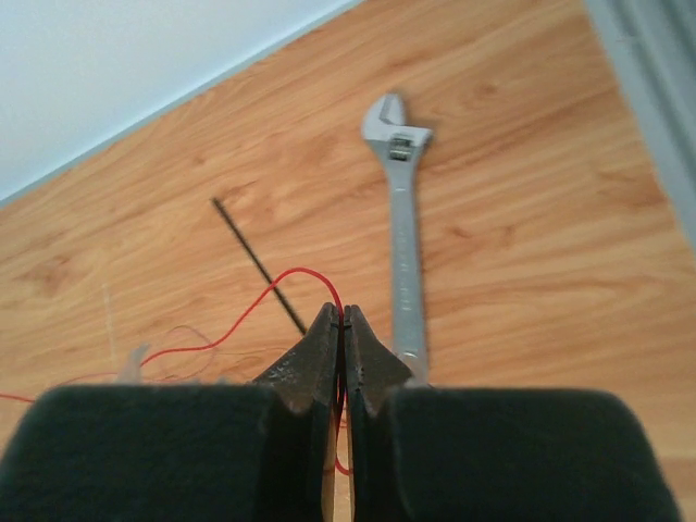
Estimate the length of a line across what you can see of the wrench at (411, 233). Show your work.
Physical size ≈ 20.5 cm
Edges: (391, 93), (425, 327)
Apparent size = √((425 − 391)² + (327 − 93)²) = 236 px
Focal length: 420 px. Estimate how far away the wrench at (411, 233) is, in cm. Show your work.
Distance = focal length × physical size / apparent size = 420 × 20.5 / 236 = 36.5 cm
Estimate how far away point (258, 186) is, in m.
0.441
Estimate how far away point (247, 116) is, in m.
0.467
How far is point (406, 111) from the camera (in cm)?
38.2
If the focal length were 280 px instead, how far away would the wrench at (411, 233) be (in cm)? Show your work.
Distance = focal length × physical size / apparent size = 280 × 20.5 / 236 = 24.3 cm
